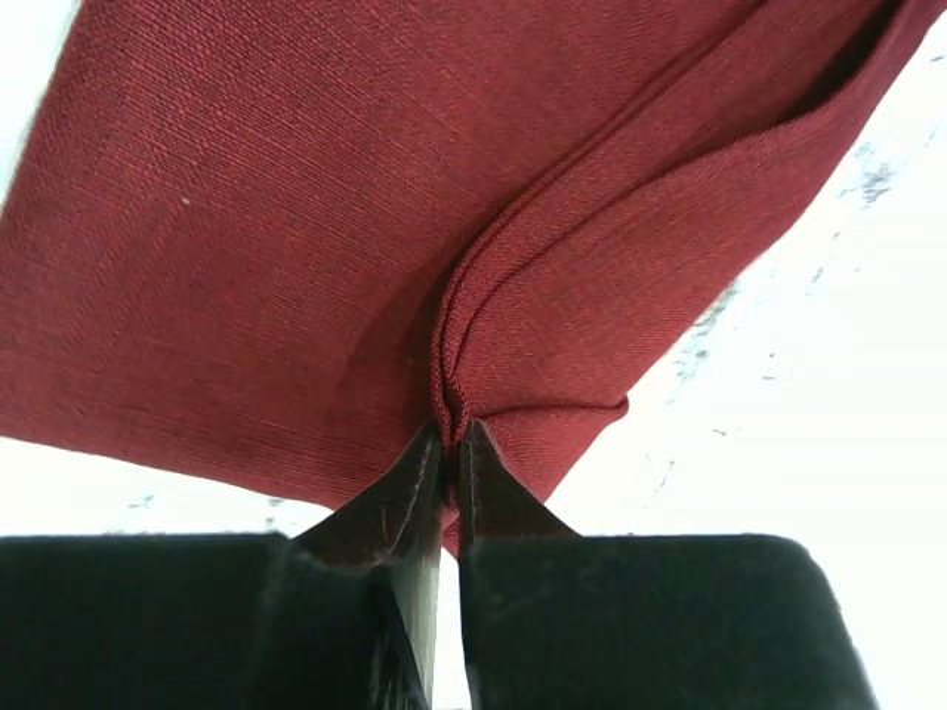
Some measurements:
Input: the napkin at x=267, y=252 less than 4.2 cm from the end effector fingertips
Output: Nope
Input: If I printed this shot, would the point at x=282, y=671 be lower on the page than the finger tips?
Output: Yep
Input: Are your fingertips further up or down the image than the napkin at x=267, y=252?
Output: Down
